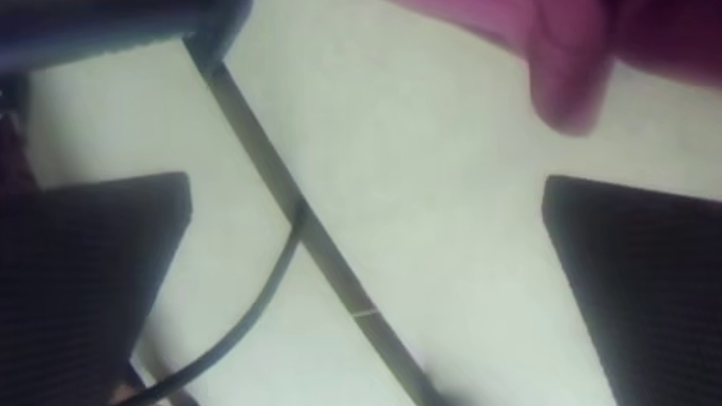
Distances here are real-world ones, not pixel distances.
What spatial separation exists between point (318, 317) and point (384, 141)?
3.96 inches

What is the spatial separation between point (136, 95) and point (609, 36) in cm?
25.9

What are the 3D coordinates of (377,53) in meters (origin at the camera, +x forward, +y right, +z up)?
(0.173, 0.005, 0.046)

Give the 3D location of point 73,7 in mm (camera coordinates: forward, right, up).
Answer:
(175, -100, 62)

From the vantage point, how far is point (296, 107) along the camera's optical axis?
8.22 inches

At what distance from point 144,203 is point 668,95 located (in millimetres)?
113

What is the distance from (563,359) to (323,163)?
108 mm

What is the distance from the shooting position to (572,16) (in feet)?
0.367

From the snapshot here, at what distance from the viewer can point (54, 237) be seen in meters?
0.068

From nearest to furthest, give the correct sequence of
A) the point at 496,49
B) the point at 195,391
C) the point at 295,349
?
the point at 496,49, the point at 295,349, the point at 195,391

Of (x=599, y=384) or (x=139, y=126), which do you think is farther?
(x=139, y=126)

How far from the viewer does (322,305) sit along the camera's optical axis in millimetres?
247

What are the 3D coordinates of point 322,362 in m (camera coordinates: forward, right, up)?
(0.266, -0.018, -0.076)

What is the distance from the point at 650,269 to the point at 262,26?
0.168 metres

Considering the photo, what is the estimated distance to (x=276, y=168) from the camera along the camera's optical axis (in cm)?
23.1

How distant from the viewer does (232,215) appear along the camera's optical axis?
27.0 centimetres

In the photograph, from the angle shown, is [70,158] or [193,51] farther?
[70,158]

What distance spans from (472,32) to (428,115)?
0.032 meters

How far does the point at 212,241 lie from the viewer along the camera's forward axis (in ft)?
0.966

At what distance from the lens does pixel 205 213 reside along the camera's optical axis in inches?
11.34

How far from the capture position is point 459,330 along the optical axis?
19.8cm

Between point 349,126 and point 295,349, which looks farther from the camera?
point 295,349

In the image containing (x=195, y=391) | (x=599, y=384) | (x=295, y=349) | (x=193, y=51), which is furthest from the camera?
(x=195, y=391)
